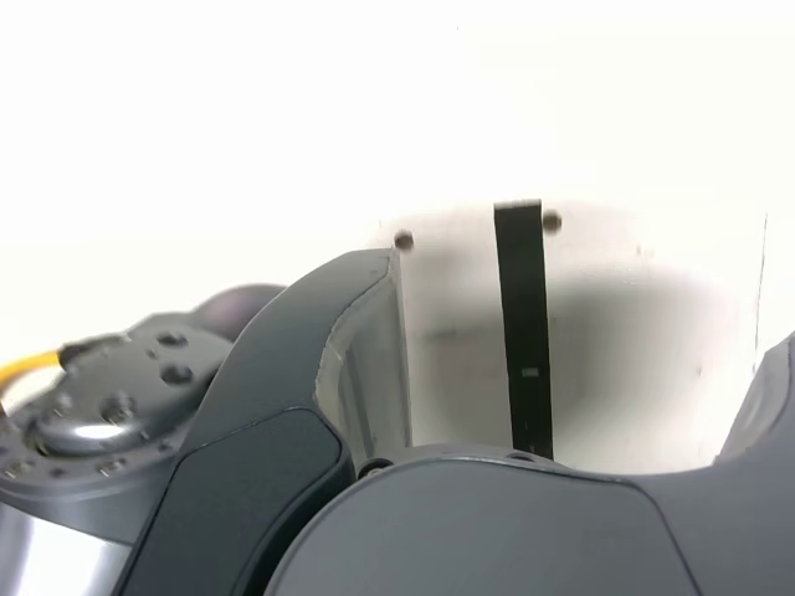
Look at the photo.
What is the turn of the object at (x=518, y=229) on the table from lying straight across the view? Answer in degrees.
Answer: 82
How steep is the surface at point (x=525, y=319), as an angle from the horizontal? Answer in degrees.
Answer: 0
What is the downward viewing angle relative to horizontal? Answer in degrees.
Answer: 71
